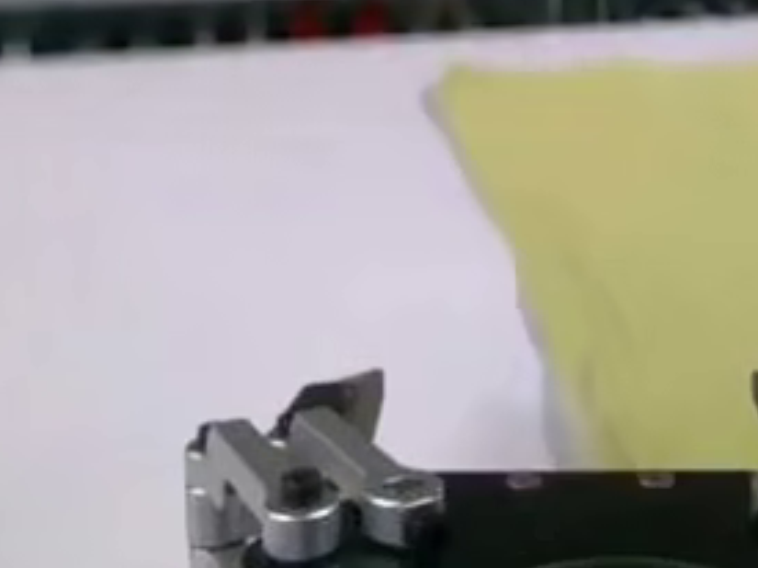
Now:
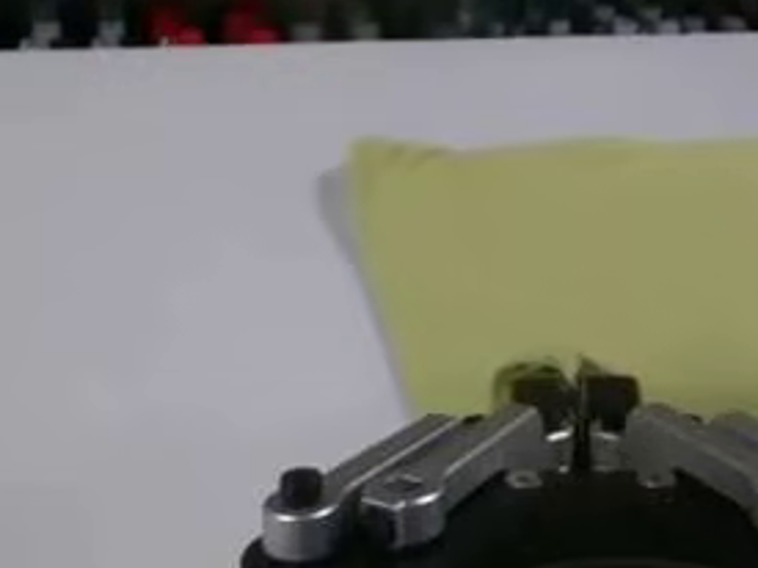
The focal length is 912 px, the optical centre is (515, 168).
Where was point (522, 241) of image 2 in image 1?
[543, 172]
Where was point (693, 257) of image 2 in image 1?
[672, 183]
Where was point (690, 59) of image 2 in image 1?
[714, 41]
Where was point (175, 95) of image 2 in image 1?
[301, 80]
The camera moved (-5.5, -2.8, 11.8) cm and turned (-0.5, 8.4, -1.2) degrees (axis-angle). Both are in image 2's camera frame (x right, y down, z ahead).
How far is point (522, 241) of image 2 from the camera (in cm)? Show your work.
Same point in image 1: (543, 172)
Lens distortion: small
Without the rotation = (543, 172) rotated by (0.5, -8.4, 1.2) degrees = (409, 163)
Parallax in x = 409 - 522 = -113 px
Pixels from centre = 409 - 515 = -106 px
Depth = (focal length · move right - pixels from centre · move ahead) / parallax = (912 · (-5.5) - (-106) · 11.8) / (-113) = (-5016 - (-1250.8)) / (-113) = -3765.2 / (-113) = 33.3 cm
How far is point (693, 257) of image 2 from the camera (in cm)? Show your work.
Same point in image 1: (672, 183)
Lens distortion: small
Without the rotation = (672, 183) rotated by (0.5, -8.4, 1.2) degrees = (537, 177)
Parallax in x = 537 - 693 = -156 px
Pixels from centre = 537 - 515 = 22 px
Depth = (focal length · move right - pixels from centre · move ahead) / parallax = (912 · (-5.5) - 22 · 11.8) / (-156) = (-5016 - 259.6) / (-156) = -5275.6 / (-156) = 33.8 cm
